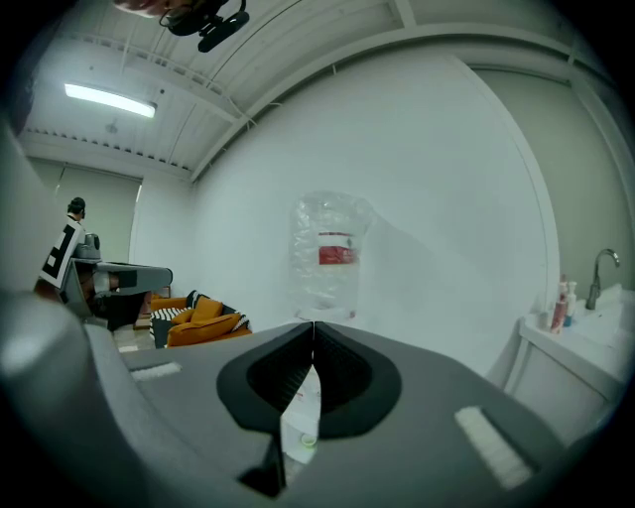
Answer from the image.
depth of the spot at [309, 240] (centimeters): 49.4
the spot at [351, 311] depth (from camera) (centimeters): 50.6
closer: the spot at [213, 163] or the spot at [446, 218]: spot at [446, 218]
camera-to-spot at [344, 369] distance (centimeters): 7.1
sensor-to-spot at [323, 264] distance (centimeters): 46.9
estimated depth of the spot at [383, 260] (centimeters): 64.0
